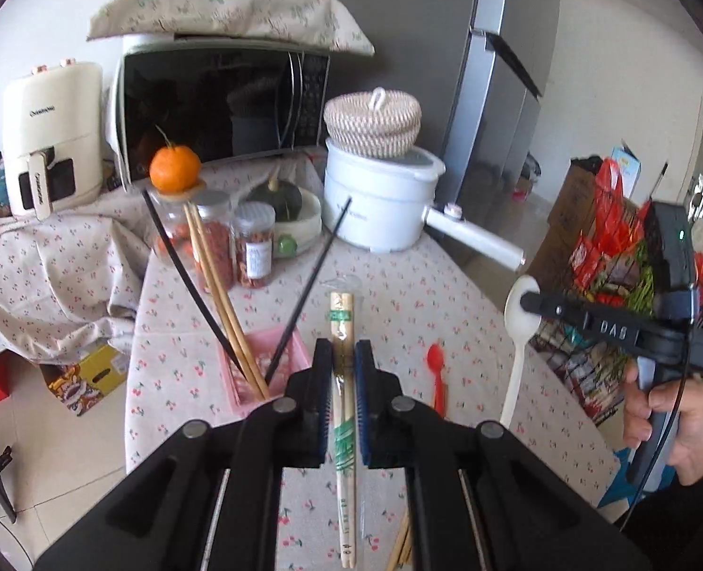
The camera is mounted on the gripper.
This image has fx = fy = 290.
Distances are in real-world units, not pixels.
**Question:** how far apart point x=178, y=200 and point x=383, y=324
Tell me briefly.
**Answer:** Roughly 0.359 m.

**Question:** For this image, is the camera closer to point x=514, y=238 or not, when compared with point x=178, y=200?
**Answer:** No.

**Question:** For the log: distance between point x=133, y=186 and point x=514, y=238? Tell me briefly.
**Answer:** About 1.796 m.

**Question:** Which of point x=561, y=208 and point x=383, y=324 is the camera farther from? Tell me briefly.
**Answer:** Point x=561, y=208, by depth.

